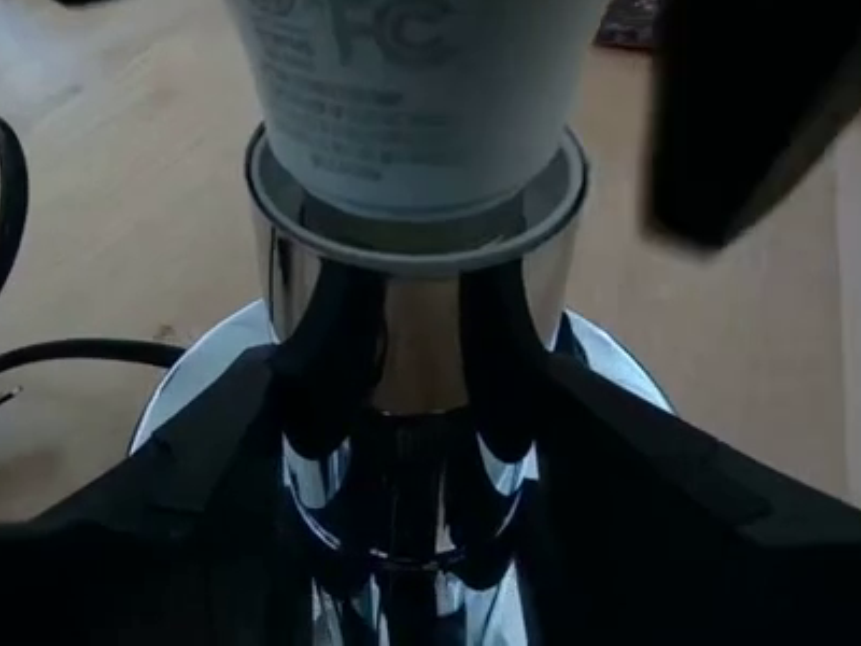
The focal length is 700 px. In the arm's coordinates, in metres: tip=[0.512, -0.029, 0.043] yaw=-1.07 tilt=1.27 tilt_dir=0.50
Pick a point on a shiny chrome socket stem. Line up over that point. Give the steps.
Shiny chrome socket stem: pixel (397, 332)
Where the gripper would land: (405, 518)
Gap right in the image ~ -0.003 m
Gap up in the image ~ -0.016 m (measured parallel to the ground, though from here the point appears above the landing spot)
Image right, in the arm's axes = (cos(yaw), sin(yaw)) = (cos(-1.07), sin(-1.07)) = (0.480, -0.877)
Image up, in the arm's axes = (-sin(yaw), cos(yaw)) = (0.877, 0.480)
Move = gap right * image right + gap up * image up = -0.003 * (0.480, -0.877) + (-0.016) * (0.877, 0.480) = (-0.015, -0.005) m
New position = tip + move = (0.512, -0.029) + (-0.015, -0.005) = (0.497, -0.034) m
Distance to move = sqrt((-0.015)**2 + (-0.005)**2) = 0.016 m
Already lined up (within 0.02 m)? 0.016 < 0.02, so yes
